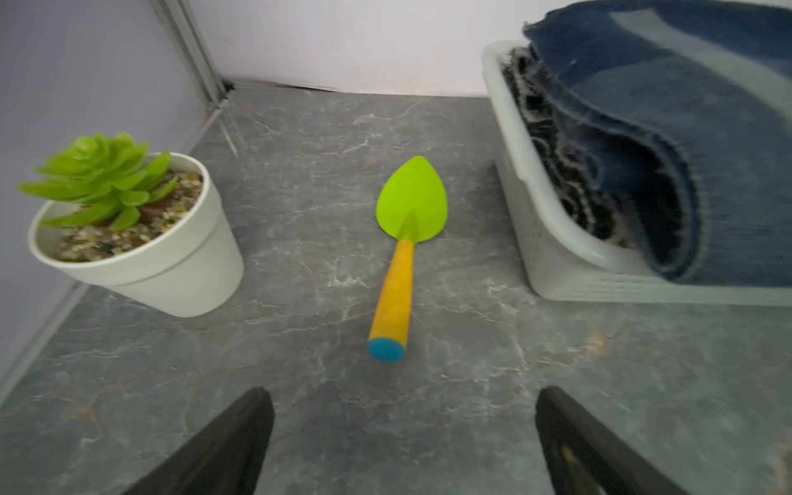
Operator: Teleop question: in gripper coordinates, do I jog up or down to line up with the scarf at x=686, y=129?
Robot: Shift up.
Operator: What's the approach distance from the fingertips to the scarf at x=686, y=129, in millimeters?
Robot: Looks like 49mm.
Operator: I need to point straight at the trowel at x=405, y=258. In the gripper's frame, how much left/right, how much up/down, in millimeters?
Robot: The gripper should go 6mm right and 26mm down.
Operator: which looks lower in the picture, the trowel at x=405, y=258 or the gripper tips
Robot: In the picture, the gripper tips appear lower than the trowel at x=405, y=258.
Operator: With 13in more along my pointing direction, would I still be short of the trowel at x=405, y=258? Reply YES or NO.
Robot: NO
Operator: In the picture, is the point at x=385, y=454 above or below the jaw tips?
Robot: The point at x=385, y=454 appears below the jaw tips in the picture.
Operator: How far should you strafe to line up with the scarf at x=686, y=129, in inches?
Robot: 4.3in right.
